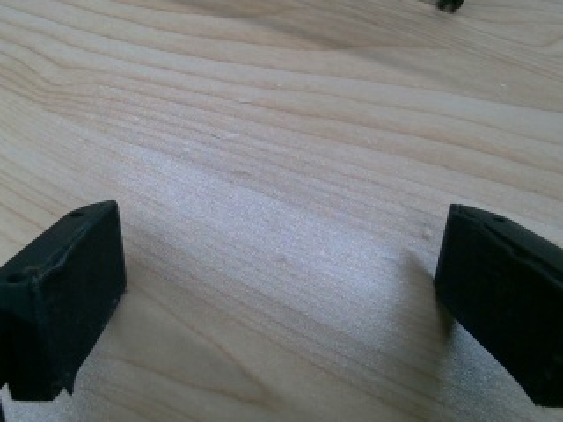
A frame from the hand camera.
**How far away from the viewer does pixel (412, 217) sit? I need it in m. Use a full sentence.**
Pixel (412, 217) appears at a camera distance of 0.113 meters.

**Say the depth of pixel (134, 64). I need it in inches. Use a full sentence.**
Along the camera's viewing axis, pixel (134, 64) is 5.2 inches out.

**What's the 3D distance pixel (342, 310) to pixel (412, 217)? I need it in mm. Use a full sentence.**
The actual distance between pixel (342, 310) and pixel (412, 217) is close to 35 millimeters.

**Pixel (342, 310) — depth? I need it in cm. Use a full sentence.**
The range from the camera to pixel (342, 310) is 9.9 centimeters.

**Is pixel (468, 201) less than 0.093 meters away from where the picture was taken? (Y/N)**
N

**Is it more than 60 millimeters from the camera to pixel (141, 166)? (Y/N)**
Y

